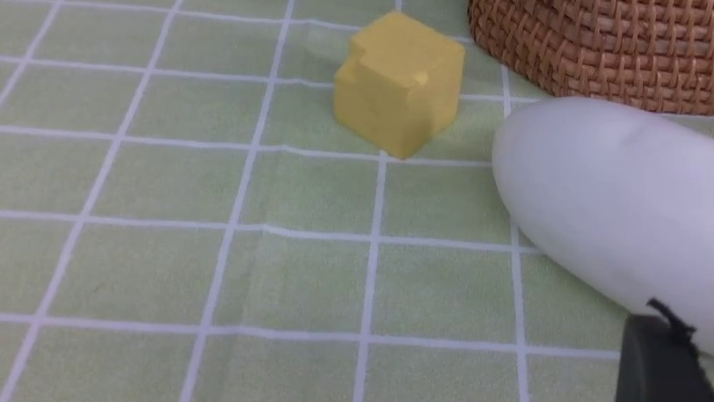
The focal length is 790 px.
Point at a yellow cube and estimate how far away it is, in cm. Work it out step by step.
Location: (397, 78)
Endpoints: (369, 141), (429, 28)
Apparent size = sqrt((429 - 369)^2 + (141 - 28)^2) = 128 px
Physical size ≈ 4.6 cm
Distance from the camera = focal length * physical size / apparent size = 790 * 4.6 / 128 = 28.4 cm
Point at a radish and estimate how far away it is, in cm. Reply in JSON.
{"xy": [663, 215], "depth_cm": 21.5}
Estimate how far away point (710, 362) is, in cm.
23.9
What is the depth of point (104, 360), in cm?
22.3
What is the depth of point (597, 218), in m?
0.22
